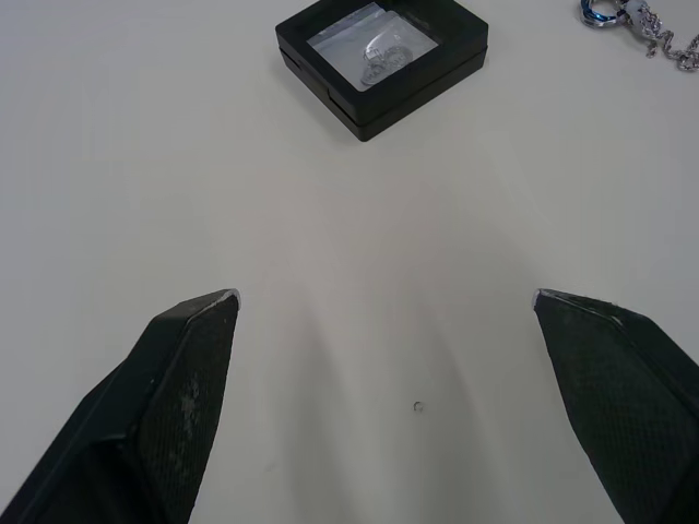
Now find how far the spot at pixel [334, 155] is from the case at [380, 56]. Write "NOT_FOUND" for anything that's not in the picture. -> It comes to 5 cm.
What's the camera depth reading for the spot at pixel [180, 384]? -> 7 cm from the camera.
